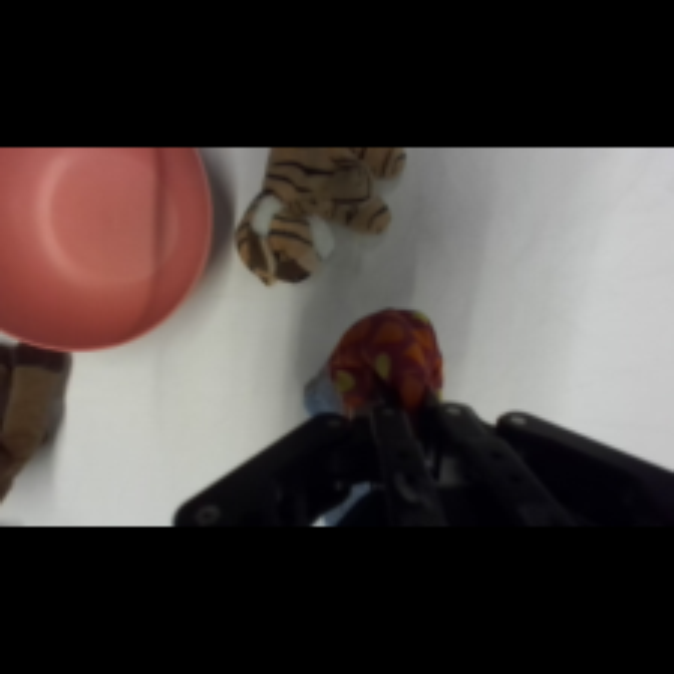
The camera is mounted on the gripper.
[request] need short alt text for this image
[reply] Gripper above a white surface with soft toys and a bowl
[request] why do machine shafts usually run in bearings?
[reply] Bearings support the shaft and cut friction so it can turn smoothly with less wear.
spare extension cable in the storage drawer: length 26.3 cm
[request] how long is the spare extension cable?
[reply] 26.3 cm
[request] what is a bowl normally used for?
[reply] It's used to hold food or other small items.
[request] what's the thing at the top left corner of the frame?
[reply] a pinkish-red bowl
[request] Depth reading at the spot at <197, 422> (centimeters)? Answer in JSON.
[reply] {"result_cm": 30.7}
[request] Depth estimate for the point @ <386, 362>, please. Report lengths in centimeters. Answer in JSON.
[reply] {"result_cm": 14.4}
